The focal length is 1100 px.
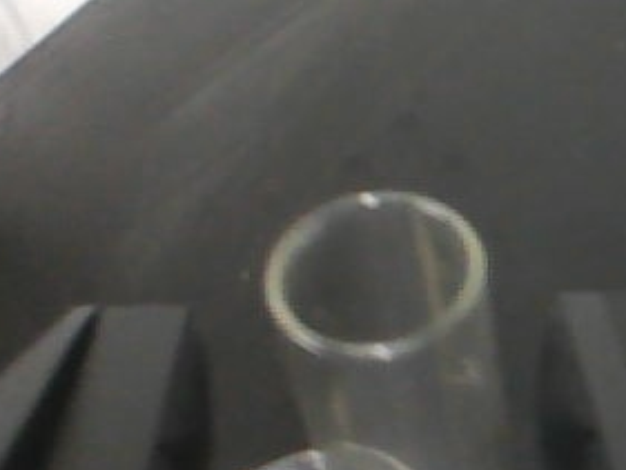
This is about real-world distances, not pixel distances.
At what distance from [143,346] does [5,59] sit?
0.637 meters

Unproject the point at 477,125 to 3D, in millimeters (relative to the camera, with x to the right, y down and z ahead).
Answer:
(55, -36, 364)

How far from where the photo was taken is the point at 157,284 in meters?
0.456

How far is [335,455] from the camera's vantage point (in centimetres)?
12.3

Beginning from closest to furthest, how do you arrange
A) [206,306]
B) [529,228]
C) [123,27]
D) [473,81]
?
[529,228]
[473,81]
[206,306]
[123,27]

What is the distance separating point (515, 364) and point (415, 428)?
18.5cm

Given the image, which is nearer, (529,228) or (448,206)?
(529,228)

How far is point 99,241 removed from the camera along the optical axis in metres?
0.513

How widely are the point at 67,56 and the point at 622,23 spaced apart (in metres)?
0.409

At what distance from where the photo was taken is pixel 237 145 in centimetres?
47.3

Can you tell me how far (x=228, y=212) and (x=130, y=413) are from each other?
35.6cm

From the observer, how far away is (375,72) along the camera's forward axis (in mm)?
427

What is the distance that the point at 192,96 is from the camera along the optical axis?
526 millimetres

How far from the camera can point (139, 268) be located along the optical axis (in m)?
0.474

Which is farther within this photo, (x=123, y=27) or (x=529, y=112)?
(x=123, y=27)

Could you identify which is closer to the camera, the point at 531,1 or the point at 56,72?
the point at 531,1

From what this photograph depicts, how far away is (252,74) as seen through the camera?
0.498 metres

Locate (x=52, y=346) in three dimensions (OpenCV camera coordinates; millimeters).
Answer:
(-23, 10, 103)

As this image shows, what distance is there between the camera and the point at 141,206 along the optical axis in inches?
19.85

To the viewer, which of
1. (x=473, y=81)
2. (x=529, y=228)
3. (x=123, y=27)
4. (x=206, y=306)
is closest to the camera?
(x=529, y=228)

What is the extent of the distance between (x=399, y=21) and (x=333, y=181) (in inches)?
2.95

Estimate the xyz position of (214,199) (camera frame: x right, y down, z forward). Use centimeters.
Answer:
(-4.0, -1.5, 46.2)

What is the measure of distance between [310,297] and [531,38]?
26.0 cm
